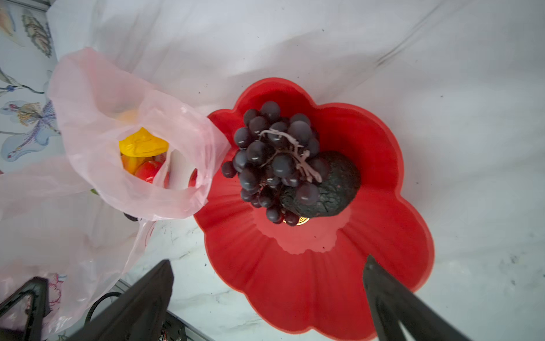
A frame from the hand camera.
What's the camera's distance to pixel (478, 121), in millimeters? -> Looks like 153 millimeters.
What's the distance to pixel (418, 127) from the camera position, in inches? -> It's about 6.7 inches away.
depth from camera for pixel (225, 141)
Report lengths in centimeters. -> Its depth is about 22.2 centimeters.
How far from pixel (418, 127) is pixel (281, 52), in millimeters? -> About 149 millimeters.
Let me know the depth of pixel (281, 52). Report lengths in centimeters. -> That's 20.9 centimeters.
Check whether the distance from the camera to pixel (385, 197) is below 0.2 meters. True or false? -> True
